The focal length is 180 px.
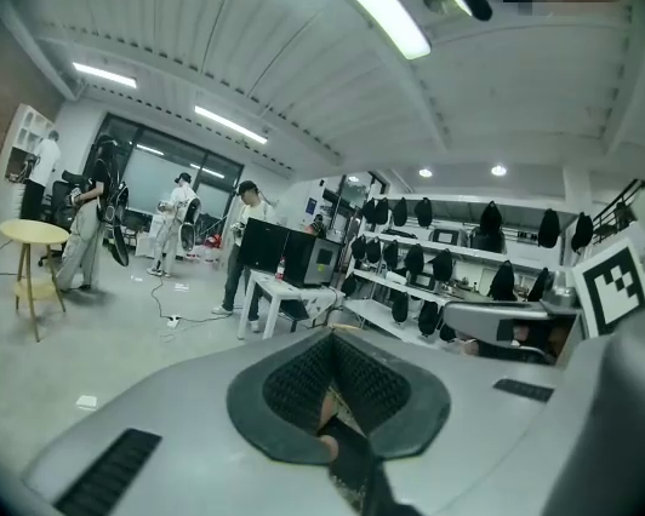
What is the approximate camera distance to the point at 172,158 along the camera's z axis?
299.8cm

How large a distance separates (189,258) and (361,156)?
3.94 meters

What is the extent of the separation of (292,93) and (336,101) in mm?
571

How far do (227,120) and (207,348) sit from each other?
2873 millimetres

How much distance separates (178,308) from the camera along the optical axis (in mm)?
1814

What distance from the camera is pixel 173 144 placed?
9.545ft

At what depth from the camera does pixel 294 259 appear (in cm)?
159.5

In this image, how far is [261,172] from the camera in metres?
4.17

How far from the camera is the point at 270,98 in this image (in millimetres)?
1907

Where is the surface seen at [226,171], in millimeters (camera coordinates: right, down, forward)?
(-2332, -2042, 3813)

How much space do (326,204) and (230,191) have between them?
2.96 meters

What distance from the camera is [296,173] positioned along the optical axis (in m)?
4.44

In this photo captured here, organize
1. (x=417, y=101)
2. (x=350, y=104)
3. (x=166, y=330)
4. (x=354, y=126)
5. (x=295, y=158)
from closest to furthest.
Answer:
(x=417, y=101)
(x=166, y=330)
(x=350, y=104)
(x=354, y=126)
(x=295, y=158)

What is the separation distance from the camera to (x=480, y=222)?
1.08 m

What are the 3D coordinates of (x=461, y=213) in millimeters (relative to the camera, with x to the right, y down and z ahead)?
(1351, -408, 1485)

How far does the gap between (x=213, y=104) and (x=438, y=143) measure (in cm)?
343.6

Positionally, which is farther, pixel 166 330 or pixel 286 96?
pixel 286 96

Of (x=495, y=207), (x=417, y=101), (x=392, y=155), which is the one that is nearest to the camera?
(x=495, y=207)

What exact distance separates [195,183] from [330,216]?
401.3cm

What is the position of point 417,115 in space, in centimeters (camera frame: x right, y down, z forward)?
(108.8, -160.7, 157.7)

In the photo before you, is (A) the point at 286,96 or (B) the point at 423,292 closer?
(B) the point at 423,292

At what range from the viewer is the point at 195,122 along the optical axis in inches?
110.12

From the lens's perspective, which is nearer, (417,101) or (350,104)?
(417,101)
